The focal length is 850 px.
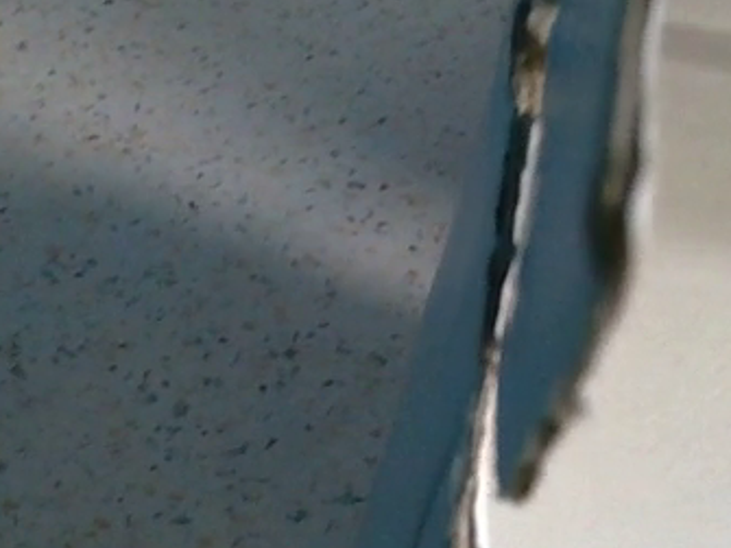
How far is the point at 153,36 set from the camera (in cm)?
26.2

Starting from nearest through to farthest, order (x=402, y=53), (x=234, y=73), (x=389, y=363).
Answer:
1. (x=389, y=363)
2. (x=234, y=73)
3. (x=402, y=53)

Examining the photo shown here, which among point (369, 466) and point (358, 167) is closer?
point (369, 466)

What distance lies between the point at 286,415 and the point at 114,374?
3.9 centimetres

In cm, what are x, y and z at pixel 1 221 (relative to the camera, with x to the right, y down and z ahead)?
(-8.8, -1.2, 20.9)

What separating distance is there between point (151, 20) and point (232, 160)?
6.1 centimetres

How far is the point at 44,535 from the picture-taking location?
16.3cm

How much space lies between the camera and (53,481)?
17.1 centimetres

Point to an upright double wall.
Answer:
(555, 241)

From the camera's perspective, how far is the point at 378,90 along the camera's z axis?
0.264 m

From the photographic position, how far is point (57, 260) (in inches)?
8.07

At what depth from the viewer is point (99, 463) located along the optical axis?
17.5cm

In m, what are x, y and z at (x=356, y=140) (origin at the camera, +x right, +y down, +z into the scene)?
(-0.002, -0.037, 0.249)

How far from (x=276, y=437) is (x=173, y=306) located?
1.64 inches

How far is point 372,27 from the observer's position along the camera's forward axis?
11.15 inches

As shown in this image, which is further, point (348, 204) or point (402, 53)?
point (402, 53)

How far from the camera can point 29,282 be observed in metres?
0.200

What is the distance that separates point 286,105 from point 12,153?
7.6cm
